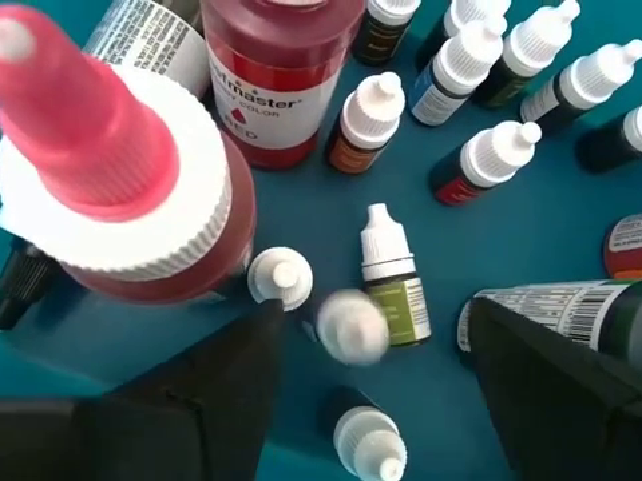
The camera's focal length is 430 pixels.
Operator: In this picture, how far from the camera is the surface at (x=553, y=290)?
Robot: ~5.1in
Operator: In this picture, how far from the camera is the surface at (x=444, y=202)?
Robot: ~6.8in
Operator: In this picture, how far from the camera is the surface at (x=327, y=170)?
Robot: ~6.7in
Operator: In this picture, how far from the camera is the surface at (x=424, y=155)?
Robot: ~7.0in
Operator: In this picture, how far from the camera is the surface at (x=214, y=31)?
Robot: ~3.8in
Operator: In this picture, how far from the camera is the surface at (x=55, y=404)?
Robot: ~1.4in
